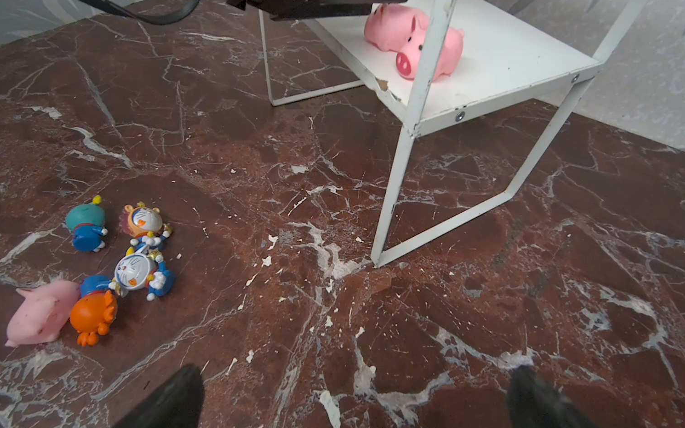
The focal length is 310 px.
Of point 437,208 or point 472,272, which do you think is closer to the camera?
point 472,272

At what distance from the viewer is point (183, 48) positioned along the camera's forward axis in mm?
540

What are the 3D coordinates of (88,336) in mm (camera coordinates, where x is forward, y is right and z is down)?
(243, -194, 87)

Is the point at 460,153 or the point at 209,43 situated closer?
the point at 460,153

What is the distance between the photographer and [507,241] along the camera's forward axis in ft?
1.108

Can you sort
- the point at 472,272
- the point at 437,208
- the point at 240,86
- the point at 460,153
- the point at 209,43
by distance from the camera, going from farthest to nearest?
the point at 209,43 → the point at 240,86 → the point at 460,153 → the point at 437,208 → the point at 472,272

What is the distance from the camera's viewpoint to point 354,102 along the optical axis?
47.7 cm

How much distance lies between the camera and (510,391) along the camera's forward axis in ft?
0.307

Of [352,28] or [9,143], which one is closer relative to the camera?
[352,28]

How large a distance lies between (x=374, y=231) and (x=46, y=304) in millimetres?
277

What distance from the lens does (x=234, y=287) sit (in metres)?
0.286

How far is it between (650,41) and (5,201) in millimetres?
850

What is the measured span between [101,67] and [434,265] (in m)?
0.565

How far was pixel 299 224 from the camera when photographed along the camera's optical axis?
33.2 cm

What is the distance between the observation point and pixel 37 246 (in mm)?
298

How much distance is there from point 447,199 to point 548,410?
313 mm

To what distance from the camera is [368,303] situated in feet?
0.937

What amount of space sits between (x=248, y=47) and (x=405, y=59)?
0.459m

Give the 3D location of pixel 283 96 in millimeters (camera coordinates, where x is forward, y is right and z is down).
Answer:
(474, -91, -171)

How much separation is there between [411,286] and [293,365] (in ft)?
0.410

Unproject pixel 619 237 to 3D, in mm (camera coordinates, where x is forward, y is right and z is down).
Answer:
(352, 326, 26)

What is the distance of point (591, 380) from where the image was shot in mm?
258

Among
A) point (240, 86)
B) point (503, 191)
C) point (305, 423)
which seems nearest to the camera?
point (305, 423)
